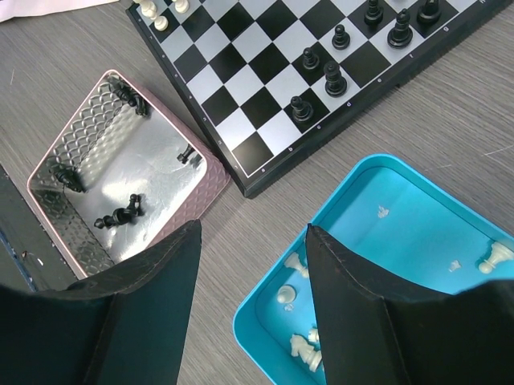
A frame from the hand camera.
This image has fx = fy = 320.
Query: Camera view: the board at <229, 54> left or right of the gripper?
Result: Left.
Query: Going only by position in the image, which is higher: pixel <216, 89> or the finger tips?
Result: Pixel <216, 89>.
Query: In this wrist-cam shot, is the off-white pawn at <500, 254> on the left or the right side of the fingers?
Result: Right.
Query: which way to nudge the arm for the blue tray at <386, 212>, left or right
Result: Right.
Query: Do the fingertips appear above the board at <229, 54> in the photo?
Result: No.
